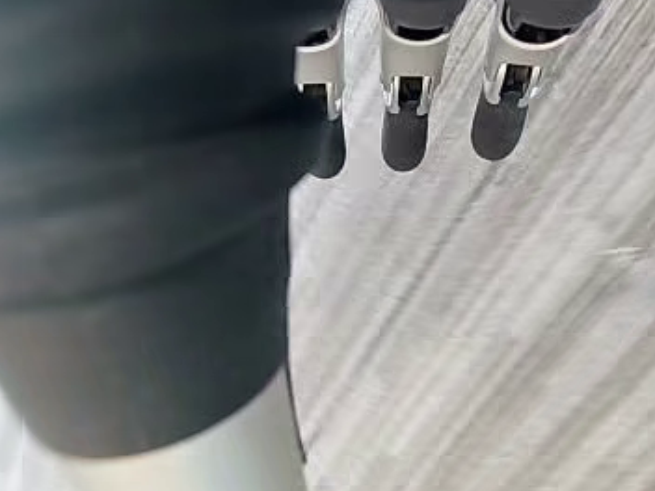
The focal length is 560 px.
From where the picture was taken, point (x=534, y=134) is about 57 cm away.
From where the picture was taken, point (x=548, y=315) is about 60 cm away.
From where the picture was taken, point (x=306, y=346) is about 81 cm away.
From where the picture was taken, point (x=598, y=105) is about 53 cm away.
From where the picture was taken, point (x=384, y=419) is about 75 cm away.
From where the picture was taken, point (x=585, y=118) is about 54 cm away.
